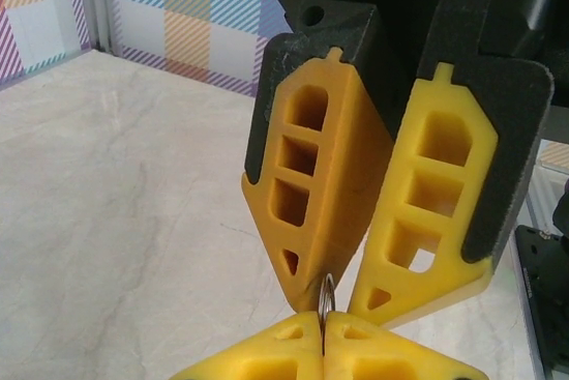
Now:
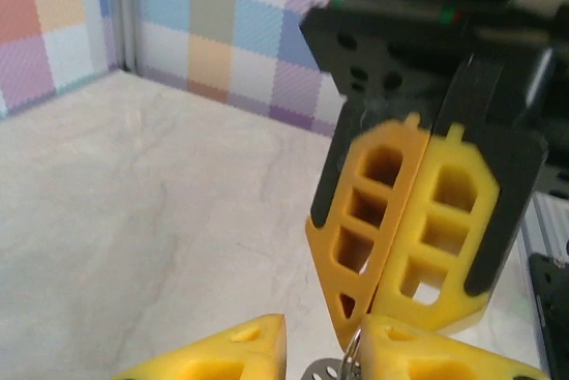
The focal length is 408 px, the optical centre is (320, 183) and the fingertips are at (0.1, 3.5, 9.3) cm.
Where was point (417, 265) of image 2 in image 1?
[410, 230]
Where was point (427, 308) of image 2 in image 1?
[419, 276]
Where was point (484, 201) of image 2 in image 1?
[480, 151]
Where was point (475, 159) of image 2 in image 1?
[468, 103]
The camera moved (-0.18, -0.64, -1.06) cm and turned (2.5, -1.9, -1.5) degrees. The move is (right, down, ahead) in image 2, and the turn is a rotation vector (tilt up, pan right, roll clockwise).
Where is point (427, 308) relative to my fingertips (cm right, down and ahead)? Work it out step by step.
Same point in image 1: (419, 276)
Lens distortion: small
Corrected for the turn = (419, 276) rotated by (-2.5, 1.9, 1.5) degrees = (432, 299)
Disparity in y = 299 - 308 = -9 px, too small to triangulate
Estimated depth ~ 9.7 cm
Right of the camera = (x - centre x) * depth / focal length = (427 - 320) * 9.7 / 408 = 2.5 cm
Down from the camera = (y - centre y) * depth / focal length = (308 - 183) * 9.7 / 408 = 3.0 cm
Offset = (right, down, depth) - fingertips = (2.5, 3.0, 9.7) - (0.1, 3.5, 9.3) = (2.4, -0.5, 0.4) cm
Between the fingers? maybe
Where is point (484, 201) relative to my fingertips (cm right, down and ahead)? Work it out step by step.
Same point in image 1: (480, 151)
Lens distortion: small
Corrected for the turn = (480, 151) rotated by (-2.5, 1.9, 1.5) degrees = (496, 173)
Disparity in y = 173 - 201 = -28 px
Pixels from centre = 173 - 183 = -10 px
Depth = (focal length * move down - pixels from centre * move ahead) / disparity = (408 * (-0.64) - (-10) * (-1.06)) / (-28) = (-261.12 - 10.6) / (-28) = -271.72 / (-28) = 9.7 cm
Right of the camera = (x - centre x) * depth / focal length = (484 - 320) * 9.7 / 408 = 3.9 cm
Down from the camera = (y - centre y) * depth / focal length = (201 - 183) * 9.7 / 408 = 0.4 cm
Offset = (right, down, depth) - fingertips = (3.9, 0.4, 9.7) - (0.1, 3.5, 9.3) = (3.8, -3.1, 0.4) cm
Between the fingers? no
